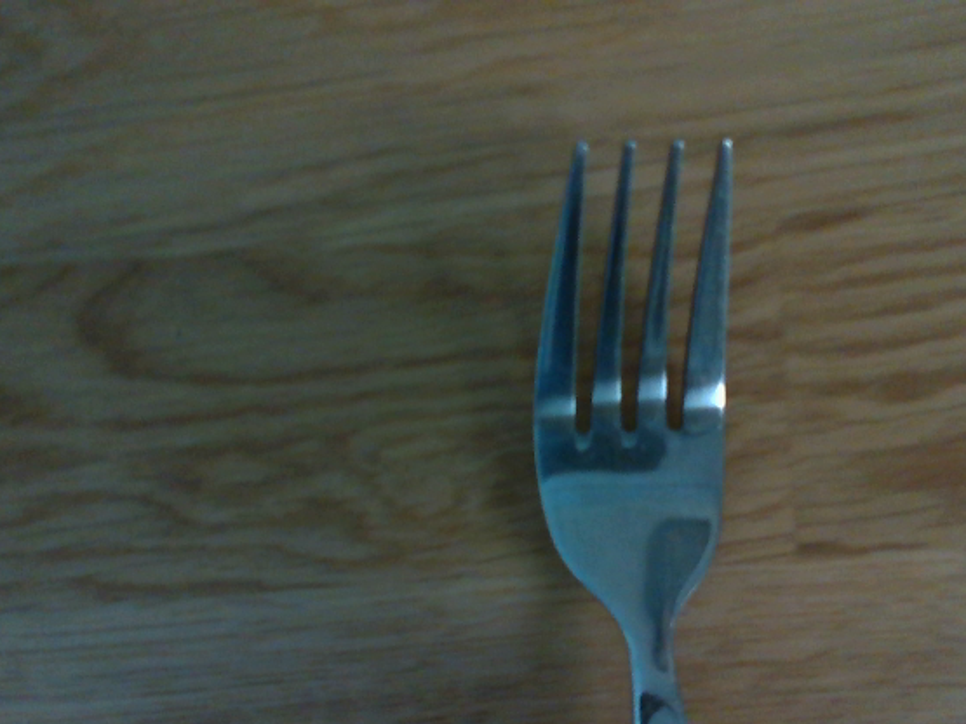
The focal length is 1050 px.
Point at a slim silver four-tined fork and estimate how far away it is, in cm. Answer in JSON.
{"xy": [632, 470], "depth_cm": 14.8}
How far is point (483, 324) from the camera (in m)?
0.160
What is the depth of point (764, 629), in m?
0.156
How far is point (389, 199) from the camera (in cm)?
16.1
